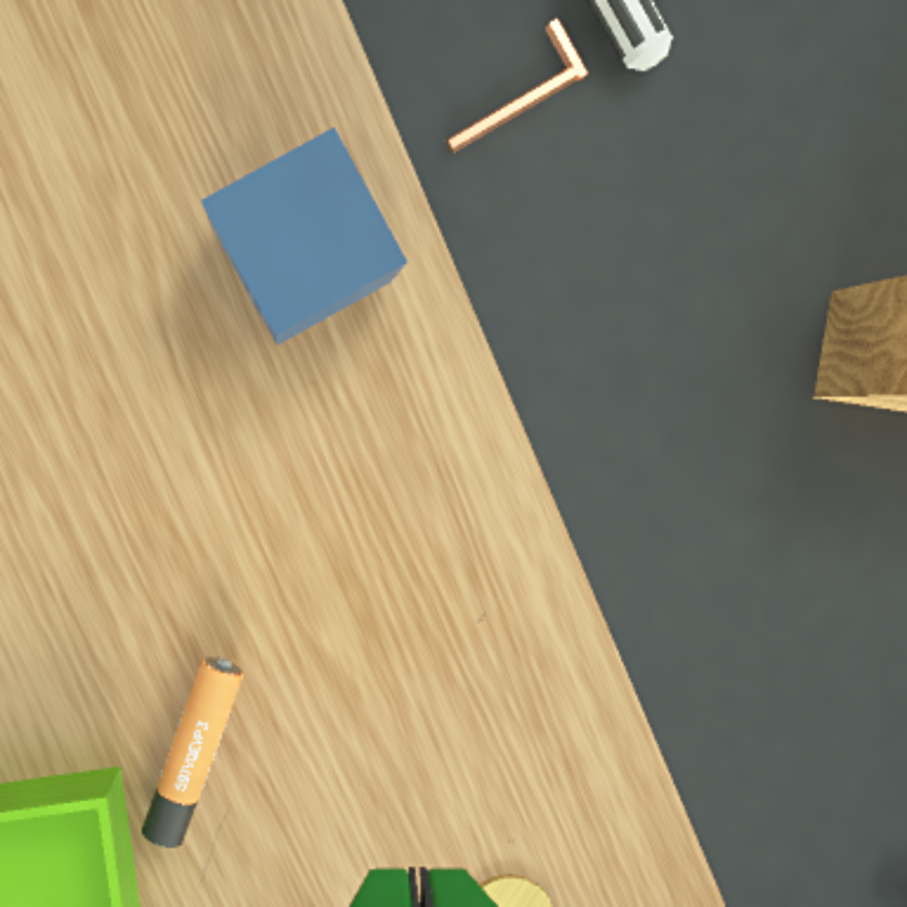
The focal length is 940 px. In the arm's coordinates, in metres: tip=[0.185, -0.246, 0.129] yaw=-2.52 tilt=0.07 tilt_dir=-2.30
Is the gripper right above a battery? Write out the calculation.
Battery: at (192, 752)
Spot straight below the gripper: (373, 730)
Offset right in the image ≈ -0.043 m
Offset up in the image ≈ 0.000 m
Image right, in the arm's axes = (cos(yaw), sin(yaw)) = (cos(-2.52), sin(-2.52)) = (-0.813, -0.582)
Image up, in the arm's axes = (-sin(yaw), cos(yaw)) = (0.582, -0.813)
Move = offset right × image right + offset up × image up = -0.043 × (-0.813, -0.582) + 0.000 × (0.582, -0.813) = (0.035, 0.025) m
New position = tip + move = (0.185, -0.246) + (0.035, 0.025) = (0.220, -0.221) m
Length of the move = √(0.035² + 0.025²) = 0.043 m
Lined up (within 0.02 m)? 0.043 ≥ 0.02, so no
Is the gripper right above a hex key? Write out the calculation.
Hex key: at (530, 95)
Spot straight below the gripper: (373, 730)
Offset right in the image ≈ 0.039 m
Offset up in the image ≈ 0.154 m
Image right, in the arm's axes = (cos(yaw), sin(yaw)) = (cos(-2.52), sin(-2.52)) = (-0.813, -0.582)
Image up, in the arm's axes = (-sin(yaw), cos(yaw)) = (0.582, -0.813)
Move = offset right × image right + offset up × image up = 0.039 × (-0.813, -0.582) + 0.154 × (0.582, -0.813) = (0.058, -0.148) m
New position = tip + move = (0.185, -0.246) + (0.058, -0.148) = (0.243, -0.394) m
Length of the move = √(0.058² + (-0.148)²) = 0.159 m
Lined up (within 0.02 m)? 0.159 ≥ 0.02, so no
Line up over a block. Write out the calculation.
Block: at (305, 235)
Spot straight below the gripper: (373, 730)
Offset right in the image ≈ -0.016 m
Offset up in the image ≈ 0.116 m
Image right, in the arm's axes = (cos(yaw), sin(yaw)) = (cos(-2.52), sin(-2.52)) = (-0.813, -0.582)
Image up, in the arm's axes = (-sin(yaw), cos(yaw)) = (0.582, -0.813)
Move = offset right × image right + offset up × image up = -0.016 × (-0.813, -0.582) + 0.116 × (0.582, -0.813) = (0.081, -0.085) m
New position = tip + move = (0.185, -0.246) + (0.081, -0.085) = (0.266, -0.331) m
Length of the move = √(0.081² + (-0.085)²) = 0.117 m
Lined up already (within 0.02 m)? 0.117 ≥ 0.02, so no
